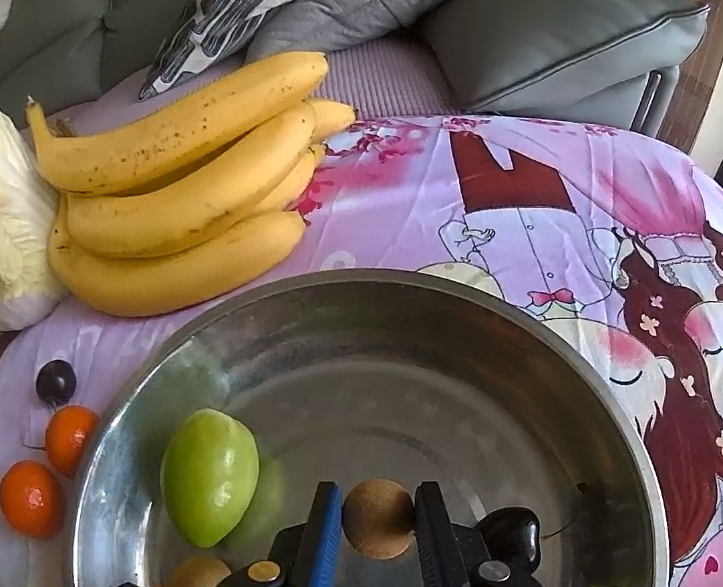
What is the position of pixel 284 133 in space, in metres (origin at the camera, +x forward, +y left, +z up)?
(0.223, 0.044, 0.094)

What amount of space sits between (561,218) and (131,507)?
0.30m

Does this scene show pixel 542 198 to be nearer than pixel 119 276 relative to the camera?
No

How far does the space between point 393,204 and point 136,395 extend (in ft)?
0.63

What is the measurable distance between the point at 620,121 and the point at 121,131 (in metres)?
0.47

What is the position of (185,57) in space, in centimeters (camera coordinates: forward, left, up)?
(44.6, 22.7, 32.8)

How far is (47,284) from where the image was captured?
0.743ft

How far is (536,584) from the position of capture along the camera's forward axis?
62mm

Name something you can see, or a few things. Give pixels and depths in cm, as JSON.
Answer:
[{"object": "small brown round fruit", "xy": [377, 518], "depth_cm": 10.8}, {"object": "pink cartoon tablecloth", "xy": [533, 196], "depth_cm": 26.6}, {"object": "dark cherry", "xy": [514, 537], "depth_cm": 11.5}]

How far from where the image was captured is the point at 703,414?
148mm

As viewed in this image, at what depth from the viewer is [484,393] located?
0.17 metres

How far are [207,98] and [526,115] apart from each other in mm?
310

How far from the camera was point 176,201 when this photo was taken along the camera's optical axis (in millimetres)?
203

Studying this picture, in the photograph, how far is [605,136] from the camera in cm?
33.0

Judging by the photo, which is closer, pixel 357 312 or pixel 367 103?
pixel 357 312

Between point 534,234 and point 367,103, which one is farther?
point 367,103

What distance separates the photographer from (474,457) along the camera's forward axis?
0.16 meters

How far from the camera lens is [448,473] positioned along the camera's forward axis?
0.15m
